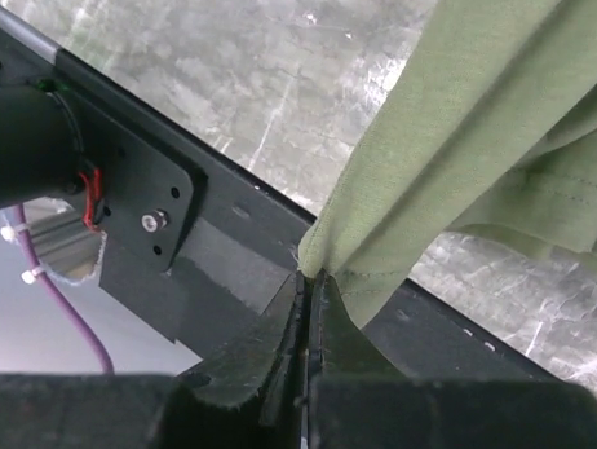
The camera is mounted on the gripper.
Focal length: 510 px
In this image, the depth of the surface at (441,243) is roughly 217 mm.
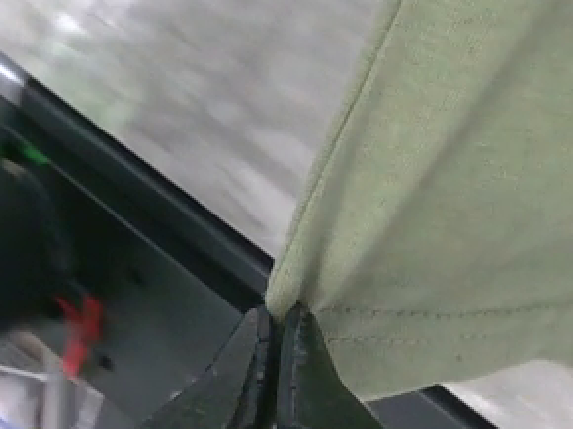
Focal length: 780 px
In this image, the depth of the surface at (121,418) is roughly 271 mm.
